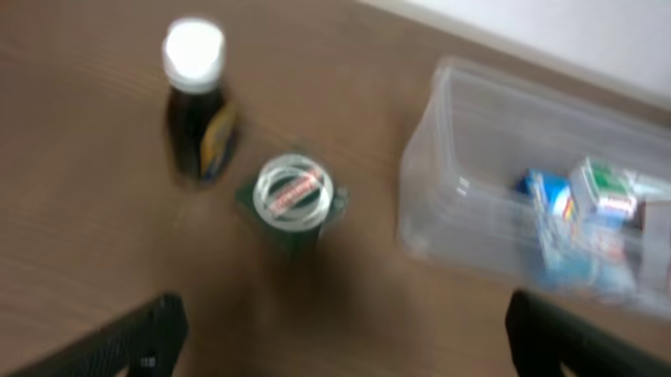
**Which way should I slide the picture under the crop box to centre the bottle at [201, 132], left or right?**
right

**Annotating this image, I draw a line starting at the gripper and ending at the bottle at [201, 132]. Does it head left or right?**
left

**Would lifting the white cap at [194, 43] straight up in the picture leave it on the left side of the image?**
yes

